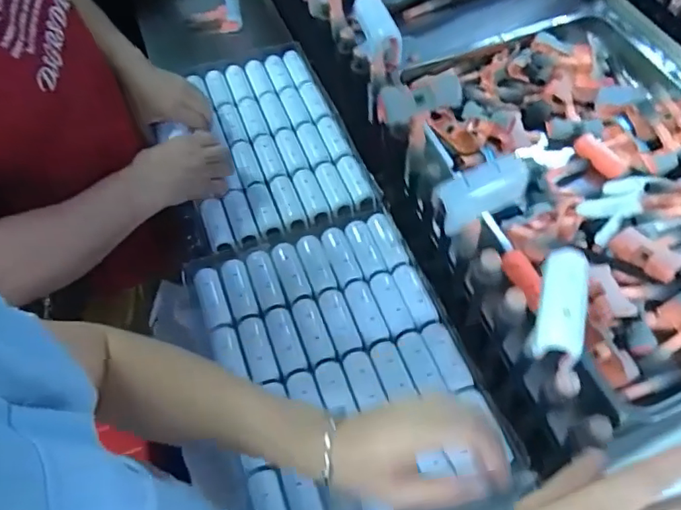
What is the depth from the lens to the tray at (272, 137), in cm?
72.9
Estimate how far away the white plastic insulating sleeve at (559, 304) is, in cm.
36.0
